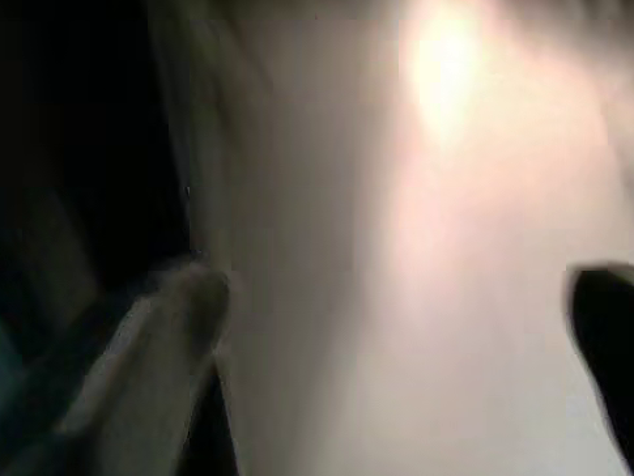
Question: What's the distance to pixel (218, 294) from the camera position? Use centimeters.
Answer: Roughly 10.3 cm from the viewpoint.

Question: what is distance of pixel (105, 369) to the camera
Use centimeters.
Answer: About 6.4 cm from the camera.

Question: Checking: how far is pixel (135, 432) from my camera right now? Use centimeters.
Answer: Roughly 6.9 cm.

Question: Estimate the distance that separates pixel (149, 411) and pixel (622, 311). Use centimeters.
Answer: Looks like 7.2 cm.

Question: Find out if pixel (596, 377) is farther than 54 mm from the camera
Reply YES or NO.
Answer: YES.

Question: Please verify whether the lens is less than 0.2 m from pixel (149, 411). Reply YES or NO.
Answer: YES.

